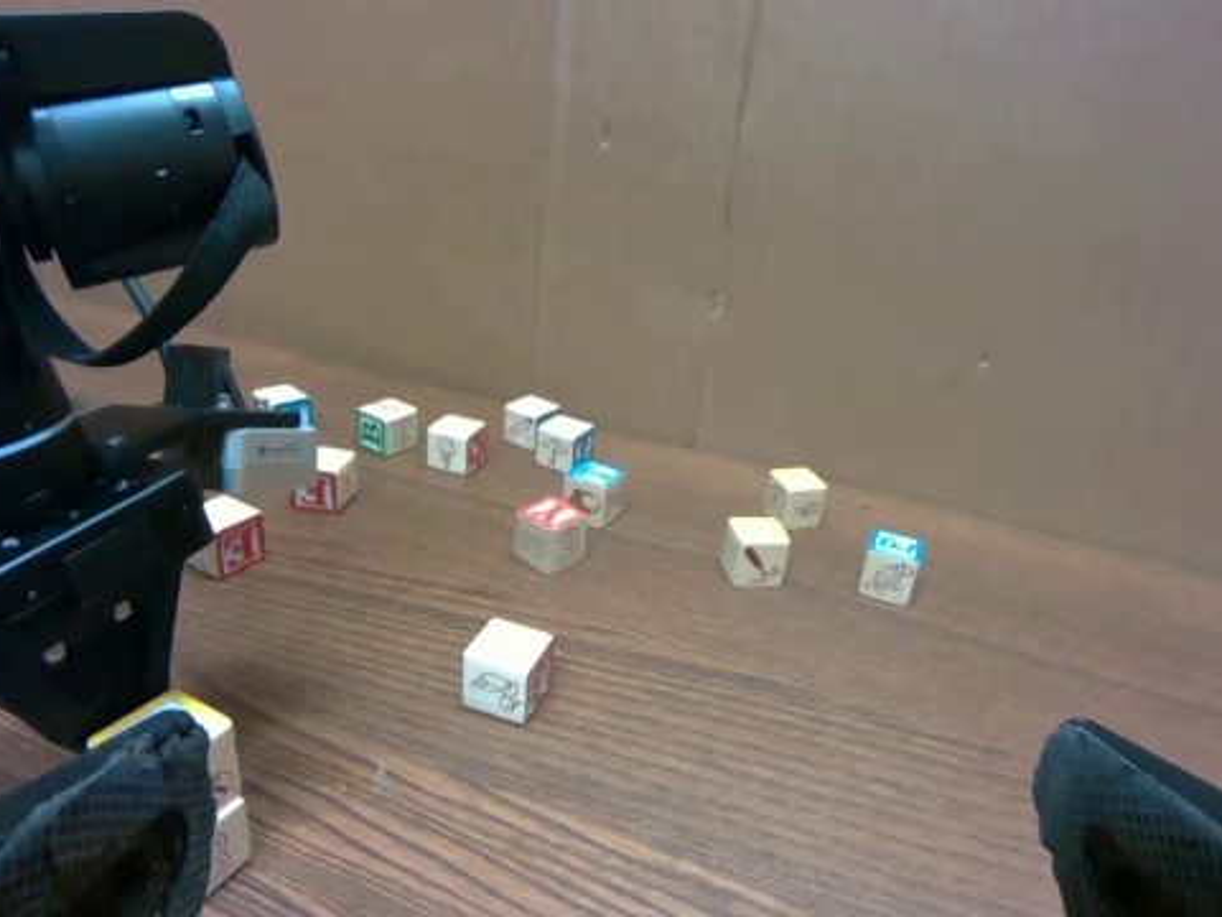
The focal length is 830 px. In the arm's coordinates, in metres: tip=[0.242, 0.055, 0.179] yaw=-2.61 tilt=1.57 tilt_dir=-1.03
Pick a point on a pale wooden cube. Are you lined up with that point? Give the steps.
Pale wooden cube: at (512, 650)
Spot straight below the gripper: below the picture
Gap right in the picture ≈ -0.041 m
Gap up in the picture ≈ 0.218 m
Picture right, in the arm's axes = (cos(yaw), sin(yaw)) = (cos(-2.61), sin(-2.61)) = (-0.862, -0.507)
Picture up, in the arm's axes = (-sin(yaw), cos(yaw)) = (0.507, -0.862)
Move = gap right * picture right + gap up * picture up = -0.041 * (-0.862, -0.507) + 0.218 * (0.507, -0.862) = (0.146, -0.167) m
Goal = tip + move = (0.242, 0.055) + (0.146, -0.167) = (0.388, -0.112) m
Length of the move = sqrt(0.146^2 + (-0.167)^2) = 0.222 m
Lined up (within 0.02 m)? 0.222 >= 0.02, so no
